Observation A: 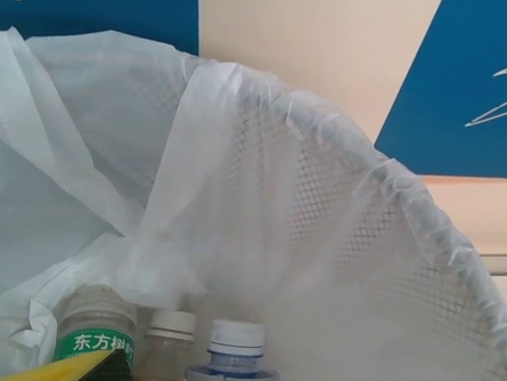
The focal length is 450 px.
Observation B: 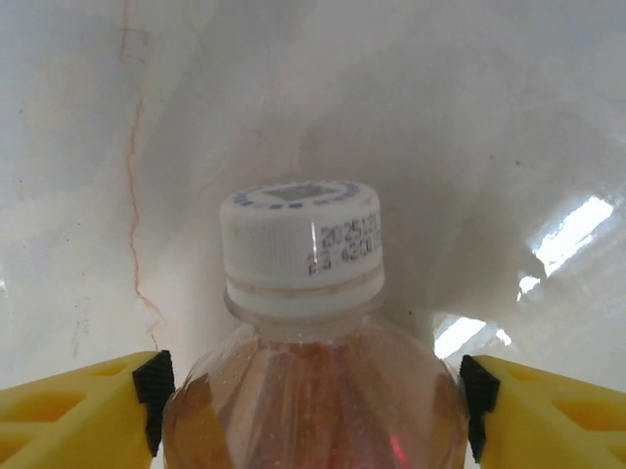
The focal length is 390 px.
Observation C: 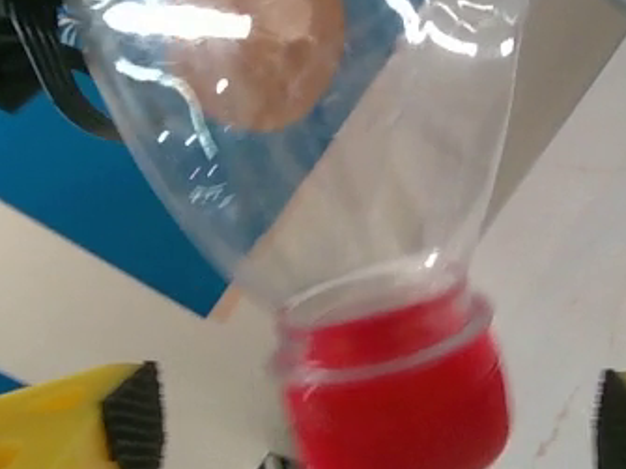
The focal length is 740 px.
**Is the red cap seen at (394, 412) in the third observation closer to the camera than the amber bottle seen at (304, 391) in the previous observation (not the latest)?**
no

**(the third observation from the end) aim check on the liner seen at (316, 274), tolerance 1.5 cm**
no

